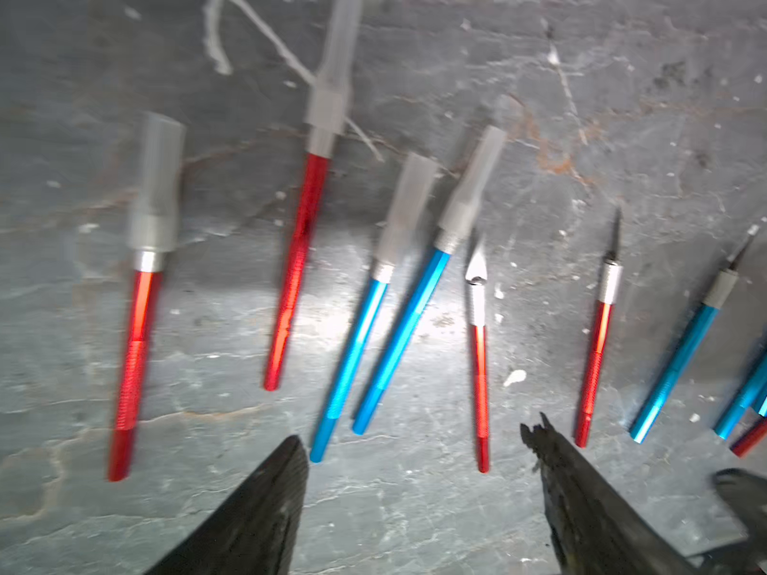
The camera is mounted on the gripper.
### If the gripper were to line up with the grey cap at x=154, y=206, would it shift left or right? Answer in a sentence.
The lateral correction needed for the grey cap at x=154, y=206 is to the left.

### Along the approach axis only, how far from the fingertips to the grey cap at x=154, y=206, in inches? Answer in a sentence.
Along the gripper's pointing direction, the grey cap at x=154, y=206 lies ahead of the fingertips by 1.6 inches.

